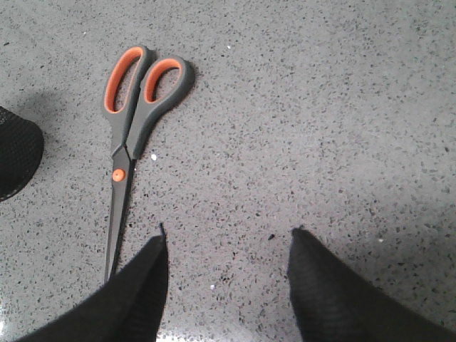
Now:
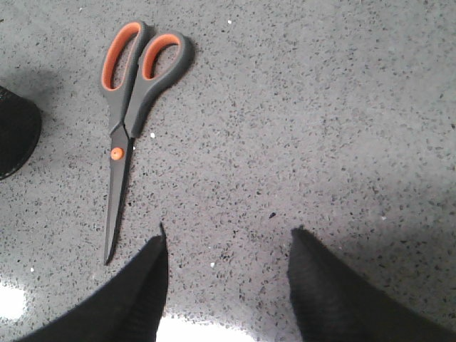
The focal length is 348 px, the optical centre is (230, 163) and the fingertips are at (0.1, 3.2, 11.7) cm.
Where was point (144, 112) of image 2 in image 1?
[145, 134]
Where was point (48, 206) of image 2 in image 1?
[49, 227]
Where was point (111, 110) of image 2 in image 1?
[113, 131]
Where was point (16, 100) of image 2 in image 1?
[19, 121]
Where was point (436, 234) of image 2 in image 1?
[432, 256]
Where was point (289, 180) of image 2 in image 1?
[288, 202]
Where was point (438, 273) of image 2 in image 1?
[435, 296]
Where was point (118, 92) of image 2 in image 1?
[120, 115]
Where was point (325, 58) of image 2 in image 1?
[321, 82]
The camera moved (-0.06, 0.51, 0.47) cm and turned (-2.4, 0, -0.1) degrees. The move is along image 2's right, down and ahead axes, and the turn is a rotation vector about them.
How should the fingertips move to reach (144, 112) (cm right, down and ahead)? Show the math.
Same point in image 1: (145, 134)
Lens distortion: small
Without the rotation = (145, 134) rotated by (2.4, 0, 0.1) degrees = (145, 119)
Disparity in y = 119 - 112 = 7 px, too small to triangulate
Depth ≈ 27.3 cm
Right of the camera = (x - centre x) × depth / focal length = (144 - 230) × 27.3 / 348 = -6.7 cm
Down from the camera = (y - centre y) × depth / focal length = (112 - 163) × 27.3 / 348 = -4.0 cm
From the fingertips = (right, down, depth) - fingertips = (-6.7, -4.0, 27.3) - (0.1, 3.2, 11.7) = (-6.8, -7.2, 15.6) cm
Would closing now pinch that exact spot? no
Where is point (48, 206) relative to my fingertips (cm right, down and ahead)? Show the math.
Same point in image 1: (49, 227)
Lens distortion: small
Without the rotation = (49, 227) rotated by (2.4, 0, 0.1) degrees = (50, 212)
Disparity in y = 212 - 206 = 6 px, too small to triangulate
Depth ≈ 27.8 cm
Right of the camera = (x - centre x) × depth / focal length = (48 - 230) × 27.8 / 348 = -14.5 cm
Down from the camera = (y - centre y) × depth / focal length = (206 - 163) × 27.8 / 348 = 3.4 cm
From the fingertips = (right, down, depth) - fingertips = (-14.5, 3.4, 27.8) - (0.1, 3.2, 11.7) = (-14.6, 0.2, 16.1) cm
Would closing now pinch that exact spot? no
